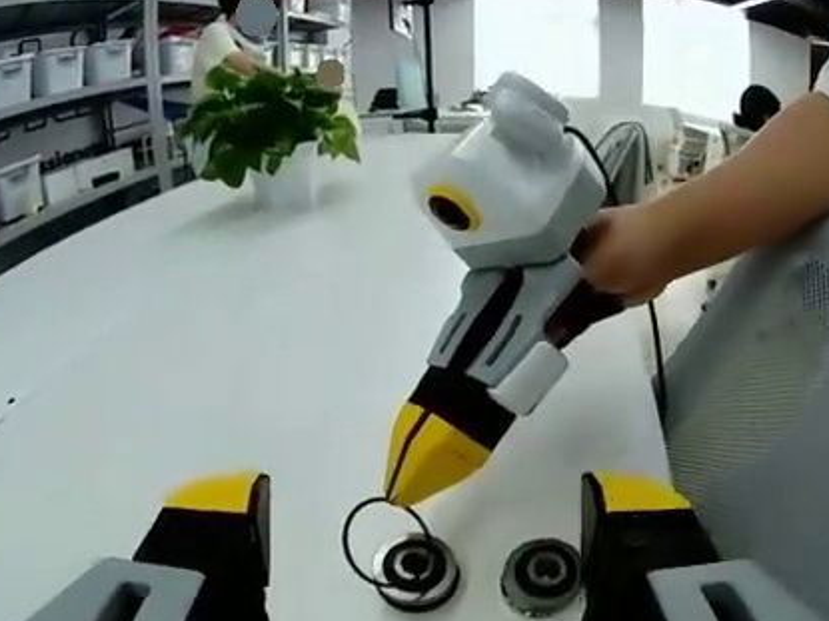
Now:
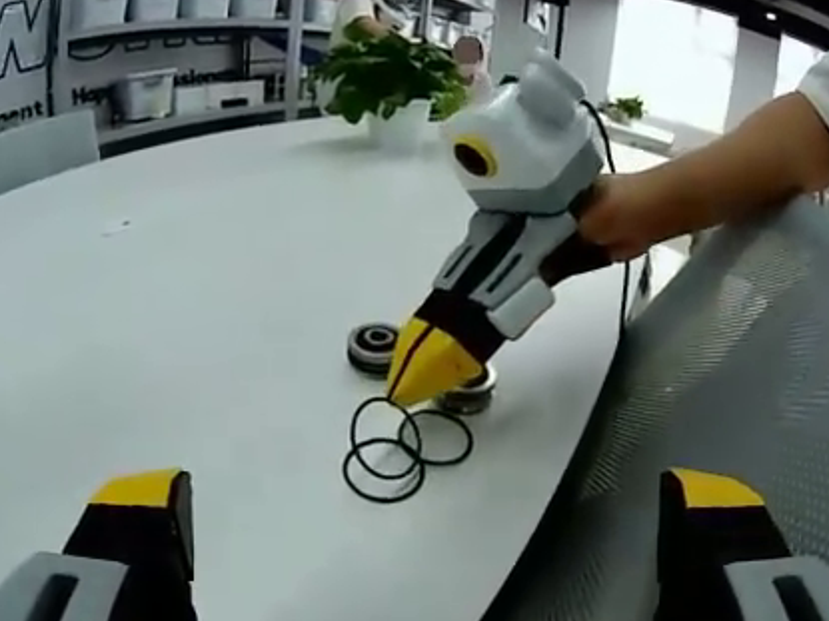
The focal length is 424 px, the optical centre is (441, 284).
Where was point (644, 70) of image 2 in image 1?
[509, 53]
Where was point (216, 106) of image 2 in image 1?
[88, 187]
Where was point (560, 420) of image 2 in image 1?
hidden
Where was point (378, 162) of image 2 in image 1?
[276, 224]
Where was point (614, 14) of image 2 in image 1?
[470, 3]
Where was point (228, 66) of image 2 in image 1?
[93, 140]
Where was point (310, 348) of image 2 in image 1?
[320, 589]
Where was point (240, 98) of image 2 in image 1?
[111, 173]
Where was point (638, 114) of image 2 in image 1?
hidden
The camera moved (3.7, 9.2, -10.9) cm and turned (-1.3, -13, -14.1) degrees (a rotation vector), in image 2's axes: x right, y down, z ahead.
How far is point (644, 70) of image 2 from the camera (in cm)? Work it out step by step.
Match in image 1: (509, 53)
Lens distortion: too large to triangulate
Depth by eye: about 465.7 cm
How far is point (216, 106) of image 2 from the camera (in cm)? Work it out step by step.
Match in image 1: (88, 187)
Lens distortion: too large to triangulate
Depth by eye: about 217.4 cm
